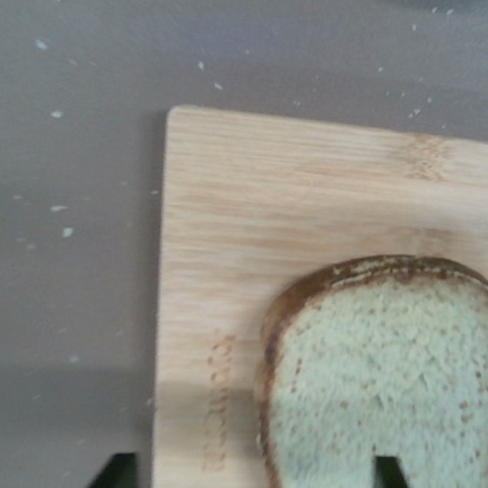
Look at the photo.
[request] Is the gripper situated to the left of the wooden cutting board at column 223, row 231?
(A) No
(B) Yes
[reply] (A) No
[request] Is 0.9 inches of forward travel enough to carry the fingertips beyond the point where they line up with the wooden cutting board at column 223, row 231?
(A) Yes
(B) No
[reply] (B) No
